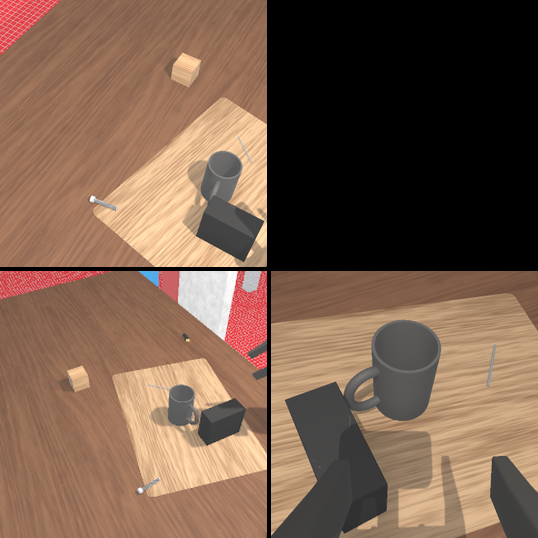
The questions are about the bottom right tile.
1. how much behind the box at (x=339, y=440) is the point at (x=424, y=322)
The front-to-back separation from the box at (x=339, y=440) back to the point at (x=424, y=322) is 7.6 inches.
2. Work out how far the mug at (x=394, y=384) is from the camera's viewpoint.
From the lens, the mug at (x=394, y=384) is about 11.4 inches away.
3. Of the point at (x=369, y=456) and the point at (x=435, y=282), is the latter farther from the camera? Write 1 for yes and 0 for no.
1
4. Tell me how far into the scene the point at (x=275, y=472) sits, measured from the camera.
Measured from the camera, the point at (x=275, y=472) is 12.3 inches away.
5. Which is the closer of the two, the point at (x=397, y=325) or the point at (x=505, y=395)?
Weighing the point at (x=397, y=325) against the point at (x=505, y=395) for camera distance, the nearer is the point at (x=397, y=325).
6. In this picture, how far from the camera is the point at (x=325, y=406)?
The camera depth at the point at (x=325, y=406) is 9.9 inches.
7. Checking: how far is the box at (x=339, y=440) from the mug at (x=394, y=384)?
The box at (x=339, y=440) and the mug at (x=394, y=384) sit about 3.2 inches from each other.
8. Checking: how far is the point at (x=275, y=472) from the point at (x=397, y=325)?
The point at (x=397, y=325) lies at a distance from the point at (x=275, y=472) of about 7.4 inches.
